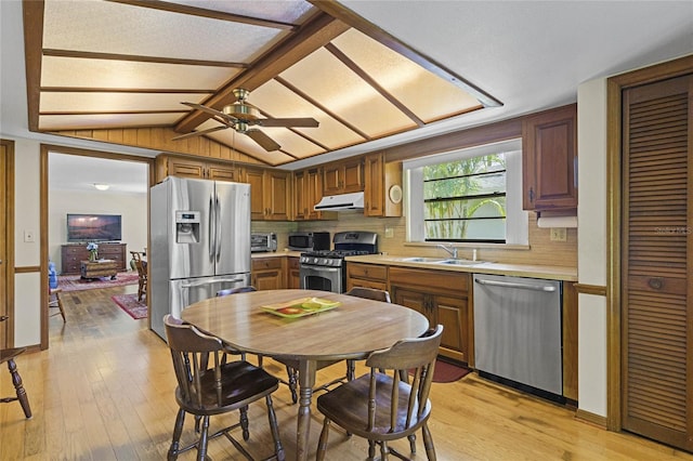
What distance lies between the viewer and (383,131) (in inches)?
134

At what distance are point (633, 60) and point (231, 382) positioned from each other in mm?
2707

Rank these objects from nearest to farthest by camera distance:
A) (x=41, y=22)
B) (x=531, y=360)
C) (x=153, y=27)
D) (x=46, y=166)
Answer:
(x=41, y=22)
(x=153, y=27)
(x=531, y=360)
(x=46, y=166)

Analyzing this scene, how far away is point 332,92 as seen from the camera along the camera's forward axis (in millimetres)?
2828

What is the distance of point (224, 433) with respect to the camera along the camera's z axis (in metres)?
1.81

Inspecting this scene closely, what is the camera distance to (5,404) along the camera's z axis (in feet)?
7.73

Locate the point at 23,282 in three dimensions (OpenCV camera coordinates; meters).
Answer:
(-3.19, 0.52, 3.41)

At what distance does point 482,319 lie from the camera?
2.71 meters

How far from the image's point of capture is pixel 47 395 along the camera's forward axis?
8.18 ft

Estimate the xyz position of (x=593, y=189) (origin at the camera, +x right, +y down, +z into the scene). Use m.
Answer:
(1.51, -0.25, 2.11)

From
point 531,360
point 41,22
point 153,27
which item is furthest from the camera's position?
point 531,360

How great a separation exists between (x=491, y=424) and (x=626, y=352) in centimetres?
90

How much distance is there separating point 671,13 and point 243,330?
7.56 ft

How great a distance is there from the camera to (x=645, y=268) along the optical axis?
1.97m

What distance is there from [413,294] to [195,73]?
2.53 m

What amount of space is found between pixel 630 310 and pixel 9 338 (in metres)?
5.12

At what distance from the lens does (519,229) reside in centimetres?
312

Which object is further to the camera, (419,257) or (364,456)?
(419,257)

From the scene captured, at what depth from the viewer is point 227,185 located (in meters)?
3.97

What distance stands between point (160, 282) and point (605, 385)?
3981 millimetres

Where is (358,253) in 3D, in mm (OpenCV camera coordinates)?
(149, 279, 4133)

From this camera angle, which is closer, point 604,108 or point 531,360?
point 604,108

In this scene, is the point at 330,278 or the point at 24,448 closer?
the point at 24,448
